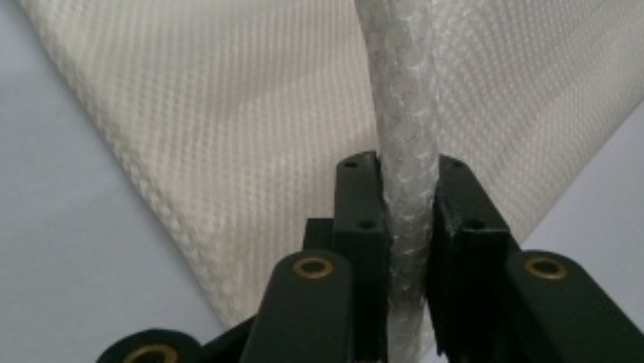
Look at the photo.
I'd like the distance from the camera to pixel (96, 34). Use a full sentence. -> The distance between the lens and pixel (96, 34) is 0.194 meters.
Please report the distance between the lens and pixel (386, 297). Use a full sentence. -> Pixel (386, 297) is at a depth of 0.084 meters.
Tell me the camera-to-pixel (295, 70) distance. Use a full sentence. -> The z-distance from the camera to pixel (295, 70) is 0.218 meters.
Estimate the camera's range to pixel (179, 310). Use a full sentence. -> The range from the camera to pixel (179, 310) is 0.163 meters.
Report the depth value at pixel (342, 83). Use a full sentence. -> The estimated depth of pixel (342, 83) from the camera is 0.224 meters.
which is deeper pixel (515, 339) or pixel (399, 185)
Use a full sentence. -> As for pixel (515, 339) and pixel (399, 185), the farther away is pixel (399, 185).
